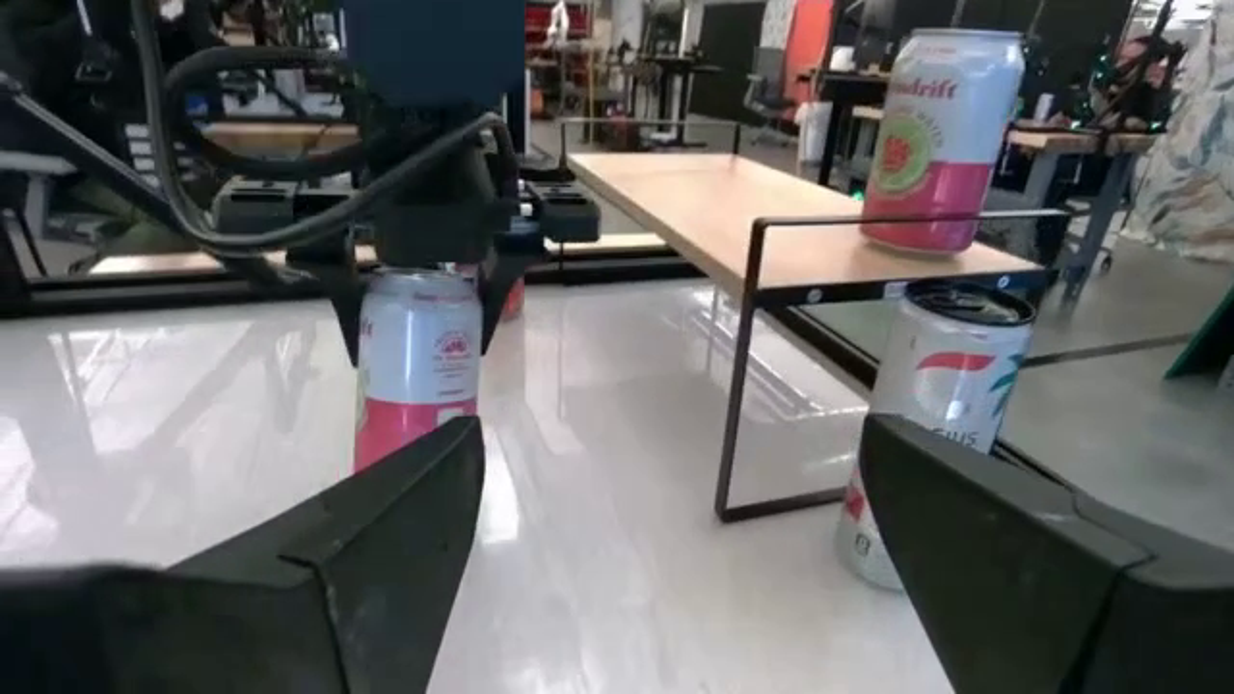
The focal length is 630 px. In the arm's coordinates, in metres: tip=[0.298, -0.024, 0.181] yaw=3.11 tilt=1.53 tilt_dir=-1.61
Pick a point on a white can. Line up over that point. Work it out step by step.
White can: at (961, 328)
Going straight down, the gripper lands: below the picture
Offset right in the picture ≈ 0.139 m
Offset up in the picture ≈ 0.154 m
Picture right, in the arm's axes = (cos(yaw), sin(yaw)) = (cos(3.11), sin(3.11)) = (-1.000, 0.032)
Picture up, in the arm's axes = (-sin(yaw), cos(yaw)) = (-0.032, -1.000)
Move = offset right * picture right + offset up * picture up = 0.139 * (-1.000, 0.032) + 0.154 * (-0.032, -1.000) = (-0.144, -0.150) m
Target = tip + move = (0.298, -0.024) + (-0.144, -0.150) = (0.154, -0.174) m
Length of the move = sqrt((-0.144)^2 + (-0.150)^2) = 0.208 m
Lined up before moving (within 0.02 m)? 0.208 >= 0.02, so no
